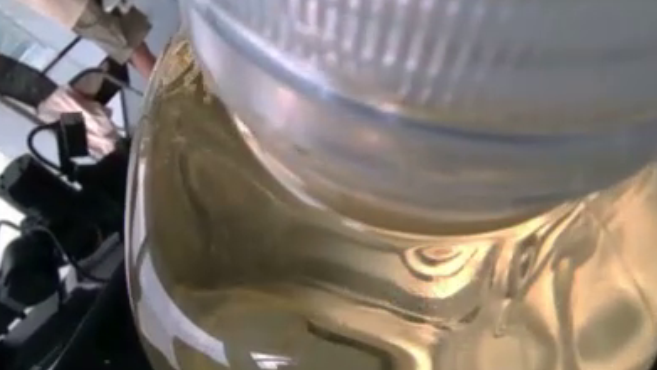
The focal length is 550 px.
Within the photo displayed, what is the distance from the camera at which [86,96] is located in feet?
8.472

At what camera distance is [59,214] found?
547 mm

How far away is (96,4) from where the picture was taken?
87.88 inches

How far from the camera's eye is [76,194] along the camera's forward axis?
55.6cm

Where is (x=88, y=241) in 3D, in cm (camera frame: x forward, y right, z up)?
(56.3, -25.5, -6.0)

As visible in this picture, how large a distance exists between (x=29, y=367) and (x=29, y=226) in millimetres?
162

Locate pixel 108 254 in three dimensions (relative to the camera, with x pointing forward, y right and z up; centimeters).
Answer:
(56.8, -23.5, -7.4)

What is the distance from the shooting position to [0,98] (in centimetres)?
234.5

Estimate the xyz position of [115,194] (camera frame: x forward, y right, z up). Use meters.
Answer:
(0.568, -0.227, -0.010)

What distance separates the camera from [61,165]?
1.796ft

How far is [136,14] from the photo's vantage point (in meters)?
2.377

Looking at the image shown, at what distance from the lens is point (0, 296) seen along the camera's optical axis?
54.9cm

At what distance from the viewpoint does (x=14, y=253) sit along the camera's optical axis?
550 mm
